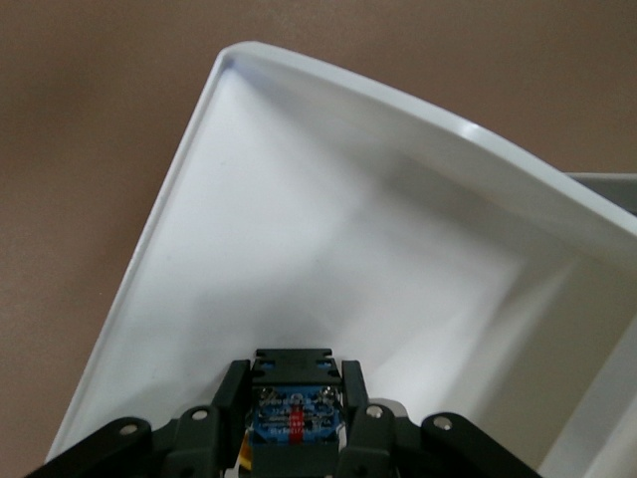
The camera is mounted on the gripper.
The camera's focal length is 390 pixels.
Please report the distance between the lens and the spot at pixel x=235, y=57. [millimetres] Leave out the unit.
128
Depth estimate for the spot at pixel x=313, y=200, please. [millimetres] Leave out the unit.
157
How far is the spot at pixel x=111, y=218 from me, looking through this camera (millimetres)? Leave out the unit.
279
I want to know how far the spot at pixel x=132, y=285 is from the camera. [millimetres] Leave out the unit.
138
